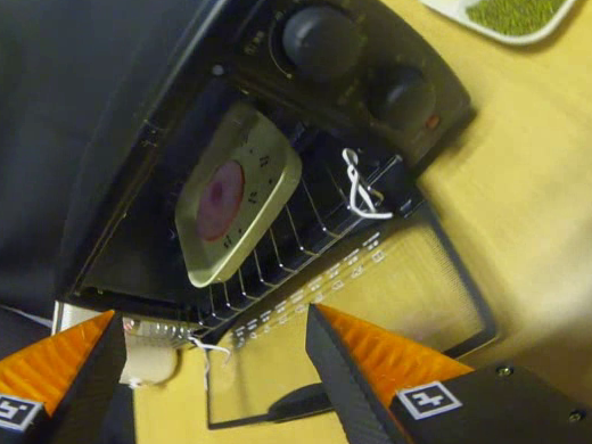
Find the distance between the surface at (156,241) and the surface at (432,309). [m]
~0.225 m
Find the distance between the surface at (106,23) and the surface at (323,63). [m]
~0.445 m
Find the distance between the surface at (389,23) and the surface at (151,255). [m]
~0.264 m
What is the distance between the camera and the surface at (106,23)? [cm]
~39.9 cm
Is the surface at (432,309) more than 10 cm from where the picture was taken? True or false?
True
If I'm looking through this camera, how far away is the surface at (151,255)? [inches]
~11.5 in
